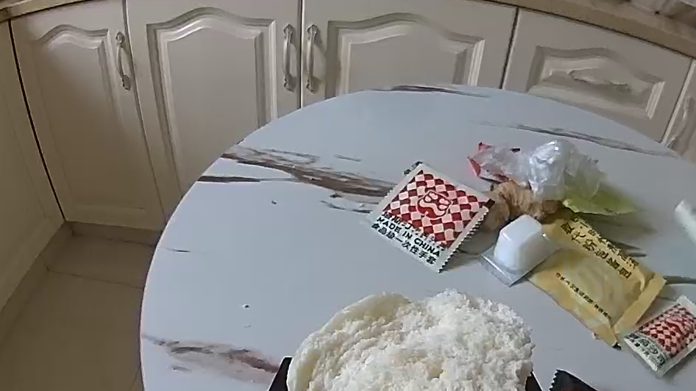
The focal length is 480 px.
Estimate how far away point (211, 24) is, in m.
0.905
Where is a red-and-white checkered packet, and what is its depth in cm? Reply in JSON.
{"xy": [435, 216], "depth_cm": 38.7}
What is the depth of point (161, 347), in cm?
28.2
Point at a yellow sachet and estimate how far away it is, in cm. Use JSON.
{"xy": [597, 282], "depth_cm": 35.5}
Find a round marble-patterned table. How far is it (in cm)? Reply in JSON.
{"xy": [225, 286], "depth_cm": 32.3}
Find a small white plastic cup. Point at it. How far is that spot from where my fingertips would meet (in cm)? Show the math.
Where the fingertips would meet: pixel (393, 380), depth ~ 13.1 cm
Small white plastic cup: pixel (519, 242), depth ~ 35.7 cm
Ahead = object depth - fingertip depth = 35.7 - 13.1 = 22.6 cm
Right of the fingertips ~ 9.7 cm
Down from the fingertips ~ -4.7 cm
Total distance = sqrt(ahead**2 + right**2 + down**2) = sqrt(22.6**2 + 9.7**2 + (-4.7)**2) = 25.0 cm
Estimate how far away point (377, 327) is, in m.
0.111
